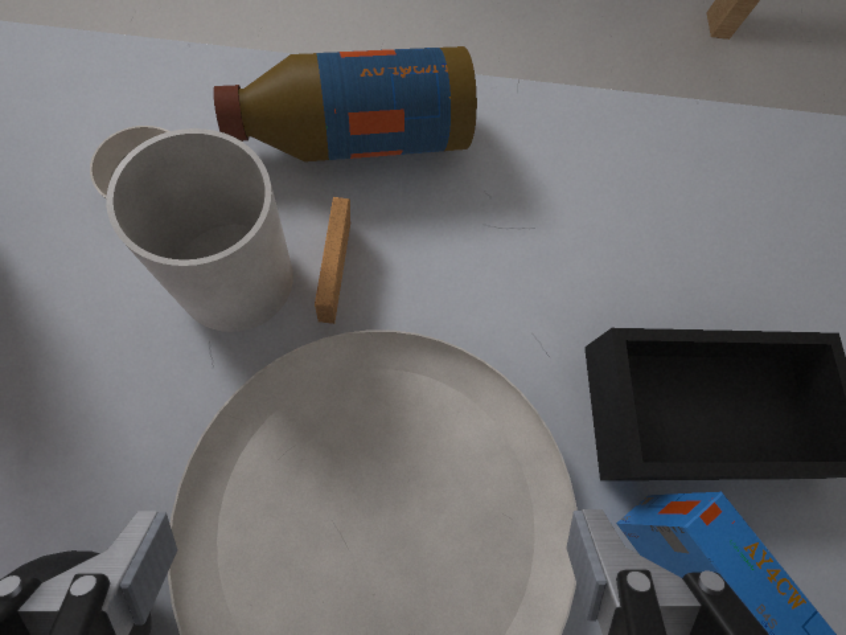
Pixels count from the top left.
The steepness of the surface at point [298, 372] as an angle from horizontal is 30 degrees.
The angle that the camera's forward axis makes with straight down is 20 degrees.
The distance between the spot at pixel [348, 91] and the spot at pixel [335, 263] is 9.3 centimetres.
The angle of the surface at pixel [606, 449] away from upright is 0 degrees.
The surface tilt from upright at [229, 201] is 1 degree.
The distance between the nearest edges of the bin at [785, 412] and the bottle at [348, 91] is 13.6 centimetres.
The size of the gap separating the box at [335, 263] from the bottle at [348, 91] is 3.0 centimetres.
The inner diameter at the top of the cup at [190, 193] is 6.0 centimetres.
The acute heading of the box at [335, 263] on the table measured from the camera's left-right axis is 85 degrees.
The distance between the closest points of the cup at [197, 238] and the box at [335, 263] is 1.8 centimetres.
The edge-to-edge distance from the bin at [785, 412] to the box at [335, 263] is 14.5 centimetres.
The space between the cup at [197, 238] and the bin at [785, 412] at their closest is 17.2 centimetres.
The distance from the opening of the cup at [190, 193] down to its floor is 7.9 centimetres.
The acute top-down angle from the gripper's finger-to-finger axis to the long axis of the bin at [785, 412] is 1 degree.
